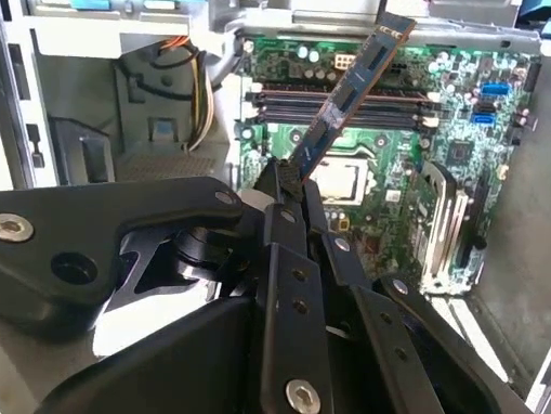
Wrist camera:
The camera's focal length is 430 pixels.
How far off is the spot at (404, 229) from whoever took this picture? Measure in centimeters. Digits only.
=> 39.8
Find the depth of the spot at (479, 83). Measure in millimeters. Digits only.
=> 353
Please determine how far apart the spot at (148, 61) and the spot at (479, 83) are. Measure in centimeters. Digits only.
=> 27.7
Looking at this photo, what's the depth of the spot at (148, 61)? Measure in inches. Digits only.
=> 14.2
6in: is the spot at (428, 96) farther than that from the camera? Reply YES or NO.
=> YES
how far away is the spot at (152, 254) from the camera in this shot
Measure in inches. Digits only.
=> 3.8
